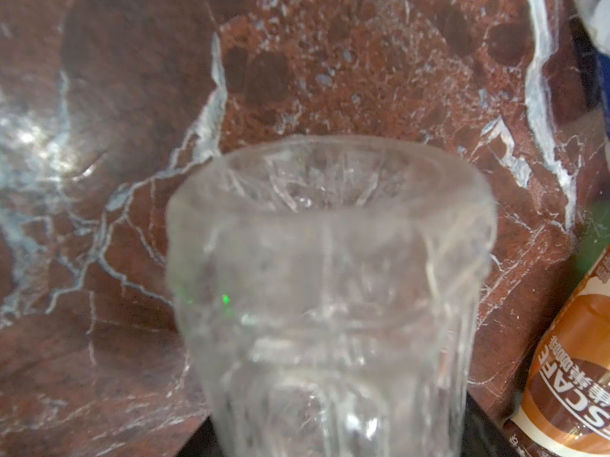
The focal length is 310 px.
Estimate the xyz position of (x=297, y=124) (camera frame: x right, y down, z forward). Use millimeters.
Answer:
(-2, -28, 90)

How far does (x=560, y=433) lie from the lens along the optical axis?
0.14m

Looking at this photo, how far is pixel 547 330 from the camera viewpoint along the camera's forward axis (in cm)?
15.7

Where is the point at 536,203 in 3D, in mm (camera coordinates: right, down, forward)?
(103, -11, 127)

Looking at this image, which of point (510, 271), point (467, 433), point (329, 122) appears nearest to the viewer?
point (467, 433)

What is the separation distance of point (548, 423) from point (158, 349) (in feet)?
0.61

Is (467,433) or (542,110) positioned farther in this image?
(542,110)

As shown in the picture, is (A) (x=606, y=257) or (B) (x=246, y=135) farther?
(A) (x=606, y=257)

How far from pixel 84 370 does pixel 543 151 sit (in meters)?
0.18

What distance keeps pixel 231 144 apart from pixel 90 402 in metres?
0.09

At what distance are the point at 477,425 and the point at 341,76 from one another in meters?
0.09

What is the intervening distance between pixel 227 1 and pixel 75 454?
13.4 cm

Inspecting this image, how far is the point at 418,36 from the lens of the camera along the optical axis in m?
0.09

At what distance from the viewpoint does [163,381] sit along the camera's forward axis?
4.36 inches

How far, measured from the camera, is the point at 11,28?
70 mm

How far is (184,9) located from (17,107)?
40 millimetres

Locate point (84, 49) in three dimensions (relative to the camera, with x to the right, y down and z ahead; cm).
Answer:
(-4.6, -3.6, 7.3)

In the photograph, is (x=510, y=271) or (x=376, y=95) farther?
(x=510, y=271)

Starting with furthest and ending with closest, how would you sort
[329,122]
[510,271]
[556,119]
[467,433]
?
1. [510,271]
2. [556,119]
3. [329,122]
4. [467,433]

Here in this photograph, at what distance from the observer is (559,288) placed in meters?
0.16

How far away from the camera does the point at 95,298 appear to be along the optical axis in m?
0.10

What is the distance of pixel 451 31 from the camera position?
9.0 cm

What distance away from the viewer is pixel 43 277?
0.09 meters
